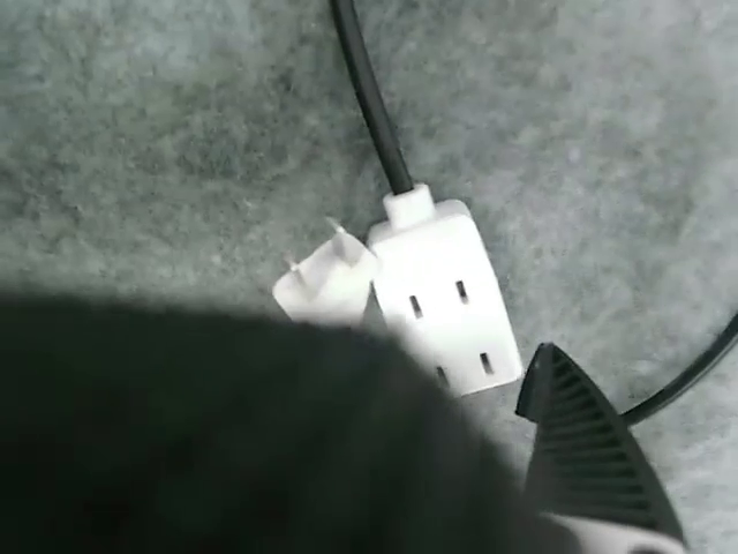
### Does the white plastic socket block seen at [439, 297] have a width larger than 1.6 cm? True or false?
True

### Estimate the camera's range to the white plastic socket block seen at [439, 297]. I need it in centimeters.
13.4

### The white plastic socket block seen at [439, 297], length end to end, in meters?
0.058

